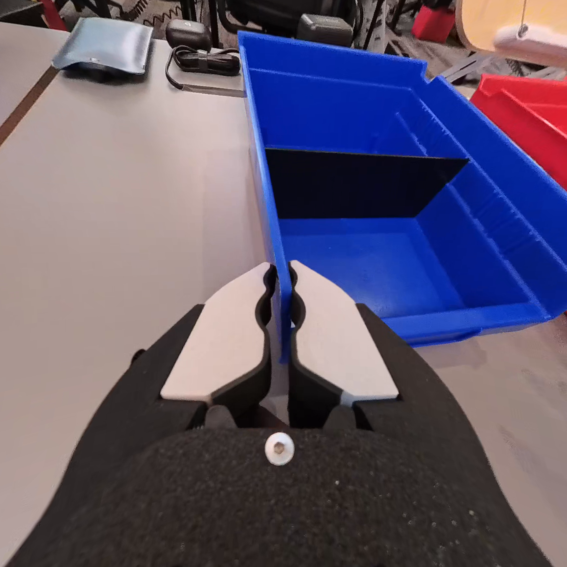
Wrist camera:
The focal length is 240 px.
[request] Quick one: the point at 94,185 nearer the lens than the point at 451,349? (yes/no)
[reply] No.
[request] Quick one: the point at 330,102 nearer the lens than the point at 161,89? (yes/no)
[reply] Yes.
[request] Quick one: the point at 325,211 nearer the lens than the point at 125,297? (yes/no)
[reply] No.
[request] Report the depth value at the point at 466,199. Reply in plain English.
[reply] The distance from the camera to the point at 466,199 is 224 mm.
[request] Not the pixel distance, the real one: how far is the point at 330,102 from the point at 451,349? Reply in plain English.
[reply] The point at 330,102 and the point at 451,349 are 295 mm apart.
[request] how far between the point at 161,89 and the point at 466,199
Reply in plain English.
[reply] As the crow flies, the point at 161,89 to the point at 466,199 is 427 mm.
